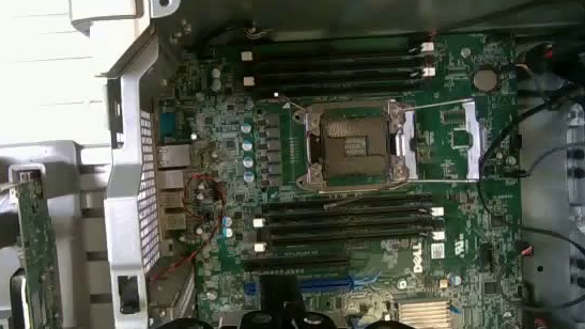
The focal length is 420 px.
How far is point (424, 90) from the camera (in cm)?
35.9
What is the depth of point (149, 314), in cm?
21.5
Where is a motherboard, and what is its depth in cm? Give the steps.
Position in the image: (319, 161)
Edge pixels: (335, 41), (340, 316)
Size in pixels = √((340 − 335)² + (316 − 41)²) = 275 px
Physical size ≈ 23.8 cm
Depth = focal length × physical size ÷ size in pixels = 420 × 23.8 ÷ 275 = 36.3 cm
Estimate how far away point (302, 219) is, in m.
0.360
